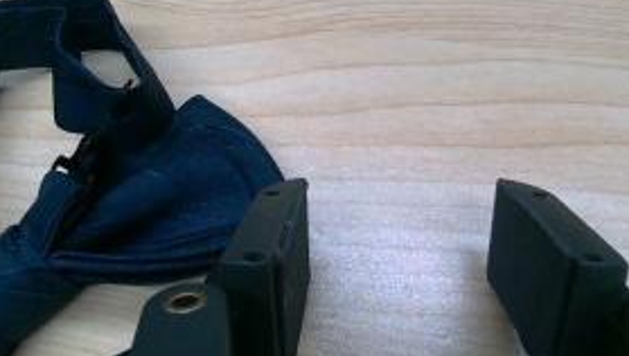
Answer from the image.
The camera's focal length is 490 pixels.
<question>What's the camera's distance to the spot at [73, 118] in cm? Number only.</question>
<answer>12.4</answer>
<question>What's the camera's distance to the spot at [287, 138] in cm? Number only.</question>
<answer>13.4</answer>
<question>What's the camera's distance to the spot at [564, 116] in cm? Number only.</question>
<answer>13.1</answer>
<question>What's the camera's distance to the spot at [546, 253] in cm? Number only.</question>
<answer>7.1</answer>
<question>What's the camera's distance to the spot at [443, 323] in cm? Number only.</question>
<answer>10.5</answer>
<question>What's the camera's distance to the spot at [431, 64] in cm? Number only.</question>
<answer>14.4</answer>
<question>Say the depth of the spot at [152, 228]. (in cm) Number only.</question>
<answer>11.5</answer>
